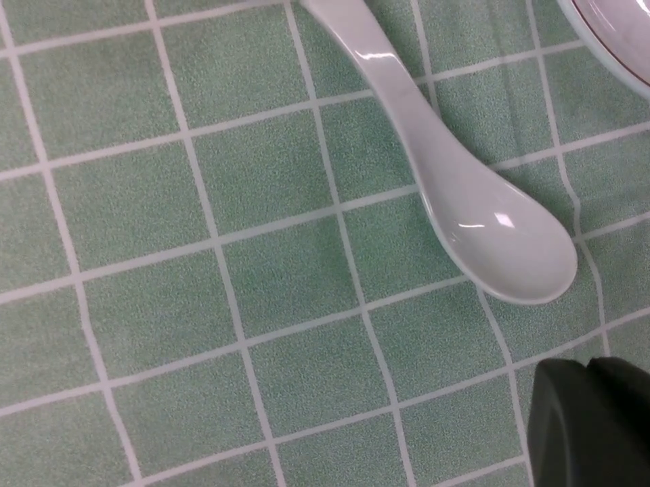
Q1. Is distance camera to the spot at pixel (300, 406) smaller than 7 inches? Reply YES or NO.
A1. NO.

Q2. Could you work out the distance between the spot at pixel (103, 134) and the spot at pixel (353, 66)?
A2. Approx. 3.7 inches.

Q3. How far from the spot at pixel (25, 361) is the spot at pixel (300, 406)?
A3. Approx. 3.8 inches.

